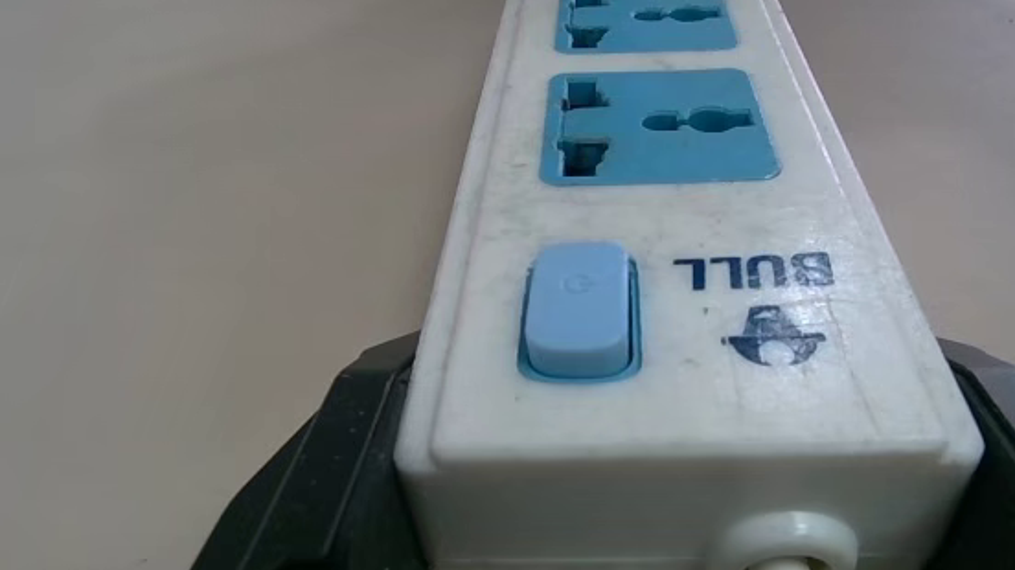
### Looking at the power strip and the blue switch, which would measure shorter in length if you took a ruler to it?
The blue switch

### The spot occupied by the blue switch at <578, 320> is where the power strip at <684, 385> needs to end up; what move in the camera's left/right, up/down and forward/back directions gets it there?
Left 1 cm, then up 1 cm, then forward 0 cm

